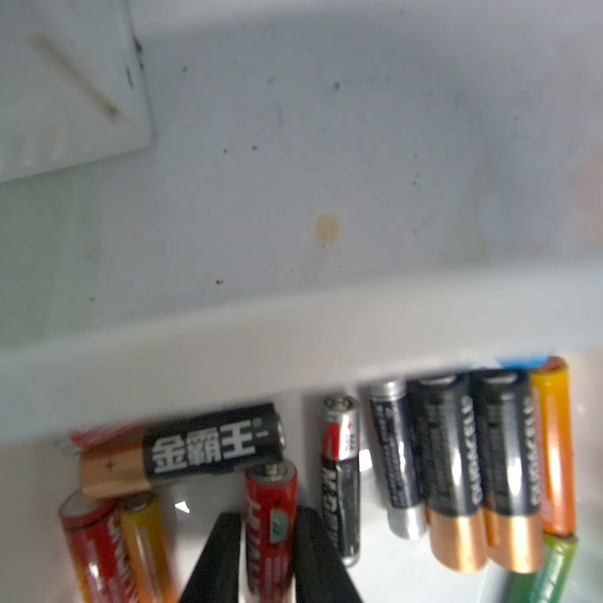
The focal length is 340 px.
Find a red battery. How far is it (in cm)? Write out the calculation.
Location: (269, 480)
Edges: (245, 531), (293, 531)
Apparent size = 293 - 245 = 48 px
True size ≈ 1.1 cm
Depth = focal length · true size / apparent size = 340 · 1.1 / 48 = 7.8 cm
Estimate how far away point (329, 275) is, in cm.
8.2
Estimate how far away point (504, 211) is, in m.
0.080
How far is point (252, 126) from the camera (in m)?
0.076
